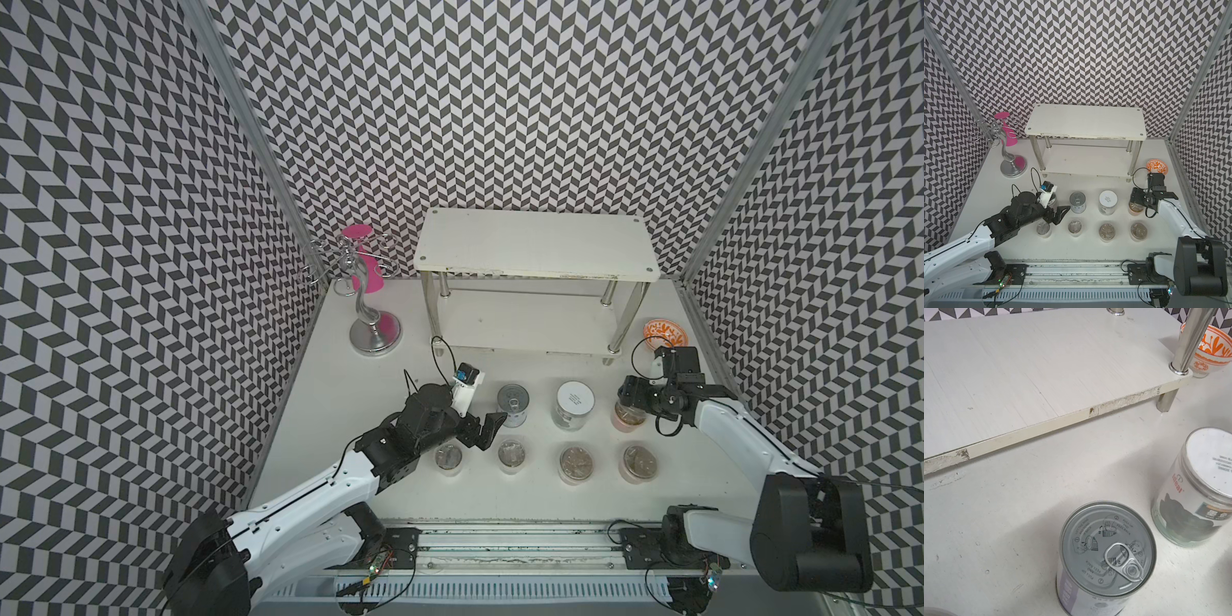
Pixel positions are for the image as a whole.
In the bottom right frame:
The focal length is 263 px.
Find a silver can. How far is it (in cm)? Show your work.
Location: (1105, 564)
Endpoints: (1058, 559), (1154, 567)
Size in pixels = √((1154 - 1058)² + (567 - 559)²) = 96 px
True size ≈ 7.1 cm
Depth = focal length × true size / size in pixels = 263 × 7.1 / 96 = 19.5 cm
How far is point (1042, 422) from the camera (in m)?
0.273
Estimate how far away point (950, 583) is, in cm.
23.5
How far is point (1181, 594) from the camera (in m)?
0.276
